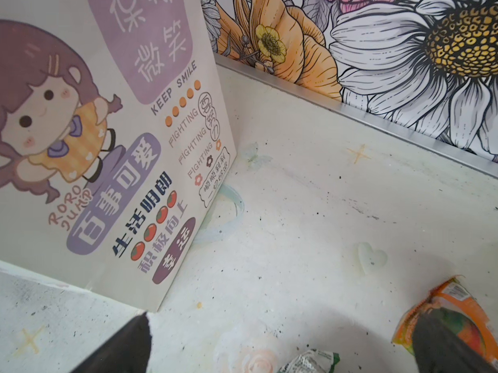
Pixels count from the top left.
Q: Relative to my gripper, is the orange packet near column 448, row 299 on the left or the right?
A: right
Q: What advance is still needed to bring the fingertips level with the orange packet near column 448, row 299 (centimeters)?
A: 10.1
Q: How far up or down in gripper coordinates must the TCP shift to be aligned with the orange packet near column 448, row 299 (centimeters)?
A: 10.7 down
